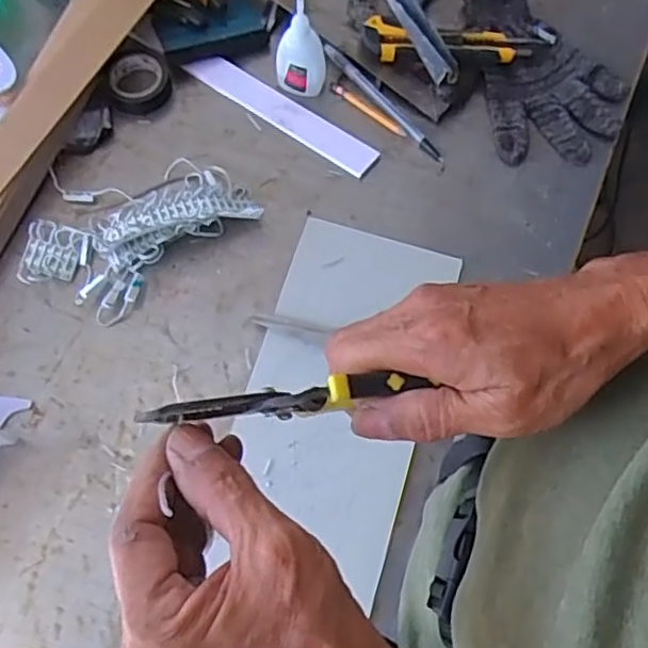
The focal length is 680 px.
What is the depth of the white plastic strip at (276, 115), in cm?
62.7
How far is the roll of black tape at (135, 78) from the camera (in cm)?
62.5
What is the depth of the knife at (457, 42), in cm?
63.2
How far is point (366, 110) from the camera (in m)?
0.628
